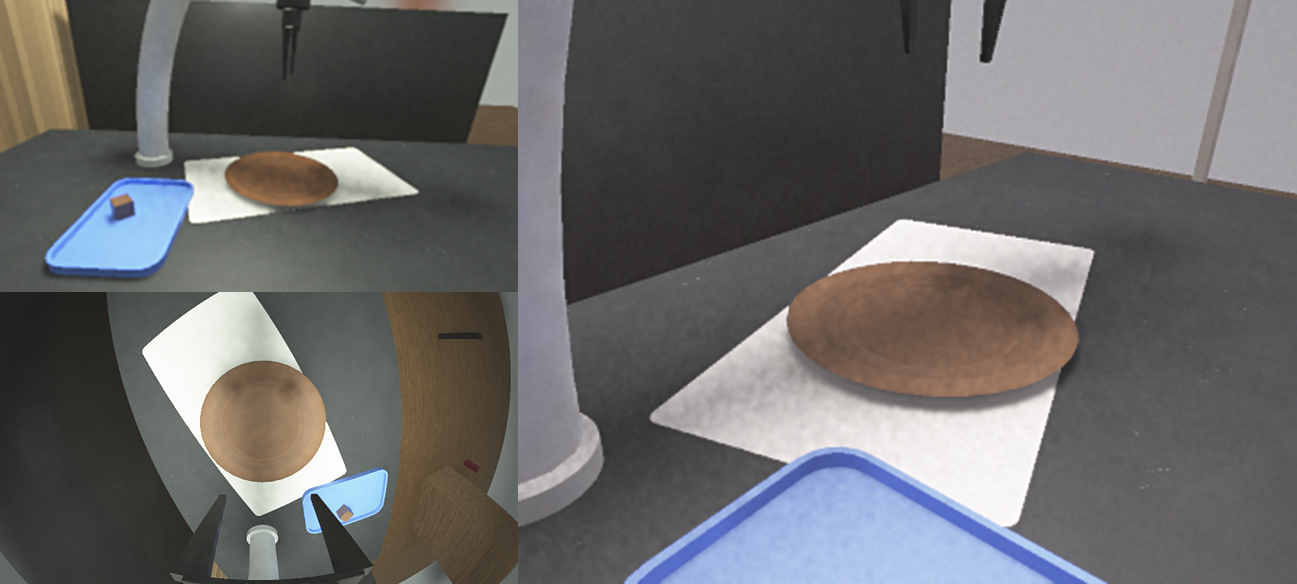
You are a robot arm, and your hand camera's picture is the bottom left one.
In the real scene, the plate @ (262, 421) and the cube @ (345, 513) are separated by 328 mm, point to point.
The tray @ (348, 493) is more remote from the camera than the spot at pixel (364, 407) by 77 mm.
The spot at pixel (92, 509) is at a depth of 353 mm.
The distance from the camera to the cube @ (345, 513) is 440 mm.
The estimated depth of the spot at pixel (204, 491) from the camera is 446 mm.
